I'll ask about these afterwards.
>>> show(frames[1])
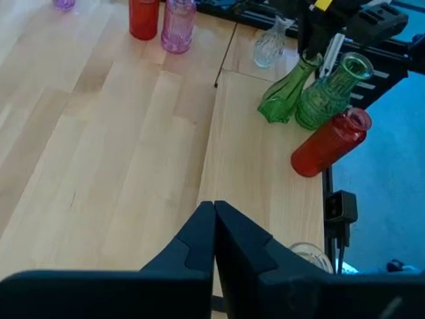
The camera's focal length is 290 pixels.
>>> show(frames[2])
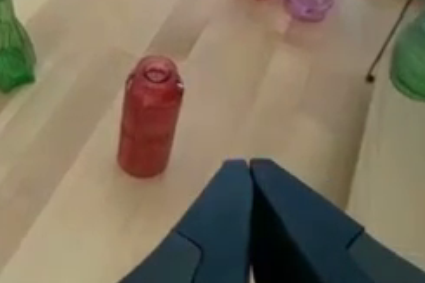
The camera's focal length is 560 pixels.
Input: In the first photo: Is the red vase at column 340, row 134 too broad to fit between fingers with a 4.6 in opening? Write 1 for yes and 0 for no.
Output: 0
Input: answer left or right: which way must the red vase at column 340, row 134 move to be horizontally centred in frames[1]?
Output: Left.
